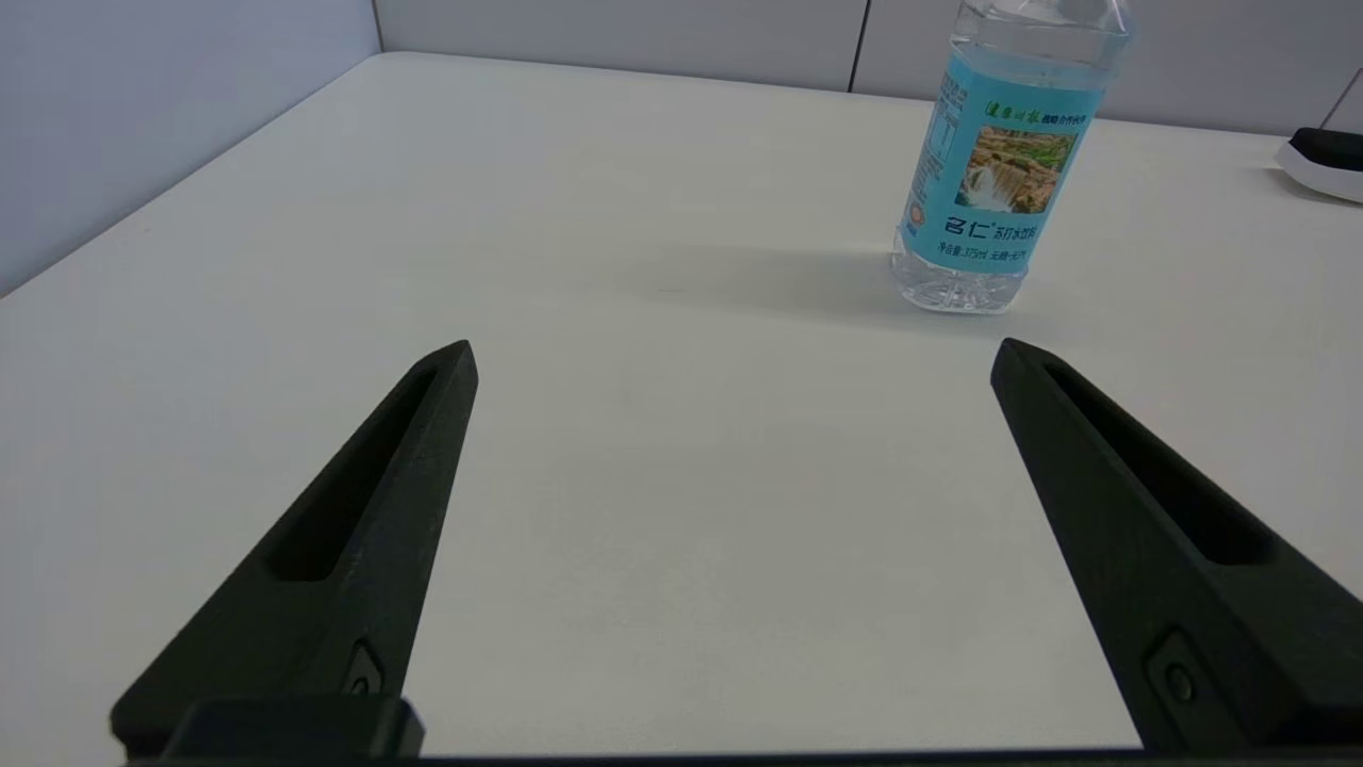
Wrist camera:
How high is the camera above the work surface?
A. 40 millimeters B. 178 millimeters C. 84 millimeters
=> B
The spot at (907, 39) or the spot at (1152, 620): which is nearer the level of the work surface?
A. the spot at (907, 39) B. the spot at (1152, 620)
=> A
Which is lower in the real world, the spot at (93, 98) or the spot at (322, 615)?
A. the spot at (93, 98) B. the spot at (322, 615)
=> A
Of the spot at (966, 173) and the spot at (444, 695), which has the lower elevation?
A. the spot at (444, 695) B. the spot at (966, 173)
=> A
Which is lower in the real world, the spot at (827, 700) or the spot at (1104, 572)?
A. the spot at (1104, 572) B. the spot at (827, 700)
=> B
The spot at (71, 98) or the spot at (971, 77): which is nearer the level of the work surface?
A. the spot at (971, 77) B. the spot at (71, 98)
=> B
